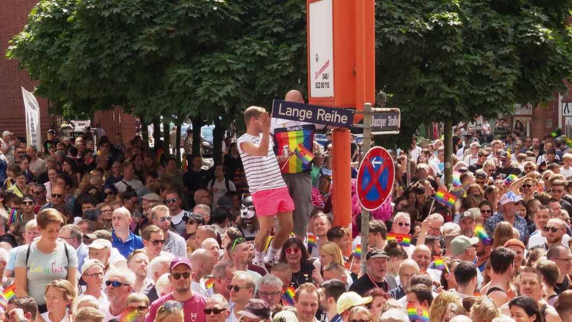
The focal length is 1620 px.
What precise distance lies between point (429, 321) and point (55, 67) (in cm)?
1745

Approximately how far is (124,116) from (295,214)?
131 feet

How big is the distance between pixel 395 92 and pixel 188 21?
13.6 feet

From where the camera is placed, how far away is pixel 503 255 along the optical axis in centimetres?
1505

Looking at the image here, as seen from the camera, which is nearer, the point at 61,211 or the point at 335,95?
the point at 335,95

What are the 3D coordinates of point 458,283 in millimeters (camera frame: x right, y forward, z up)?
(1604, 15067, -1136)

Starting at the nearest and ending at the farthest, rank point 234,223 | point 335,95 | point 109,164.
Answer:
point 335,95 → point 234,223 → point 109,164

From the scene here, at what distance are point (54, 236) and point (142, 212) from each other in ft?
32.8

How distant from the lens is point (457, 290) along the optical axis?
16.4 metres

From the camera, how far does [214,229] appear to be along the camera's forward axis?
20.0 meters

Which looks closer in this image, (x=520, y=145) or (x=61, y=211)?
(x=61, y=211)

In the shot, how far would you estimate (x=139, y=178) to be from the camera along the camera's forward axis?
107 feet

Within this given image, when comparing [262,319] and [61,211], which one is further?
[61,211]

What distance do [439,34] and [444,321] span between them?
14460 millimetres

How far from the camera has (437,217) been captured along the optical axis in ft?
67.6

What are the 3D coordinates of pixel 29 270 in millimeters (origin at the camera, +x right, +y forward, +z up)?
(-2547, 16035, -1087)

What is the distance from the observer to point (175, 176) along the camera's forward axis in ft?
104

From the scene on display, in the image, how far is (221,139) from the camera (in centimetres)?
3401

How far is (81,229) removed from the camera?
64.5ft

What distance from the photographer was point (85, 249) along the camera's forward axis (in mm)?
18330

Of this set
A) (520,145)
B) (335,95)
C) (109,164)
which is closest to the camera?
(335,95)

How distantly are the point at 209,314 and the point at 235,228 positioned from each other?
5271 mm

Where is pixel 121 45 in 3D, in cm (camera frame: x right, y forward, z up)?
(-276, 2717, 194)
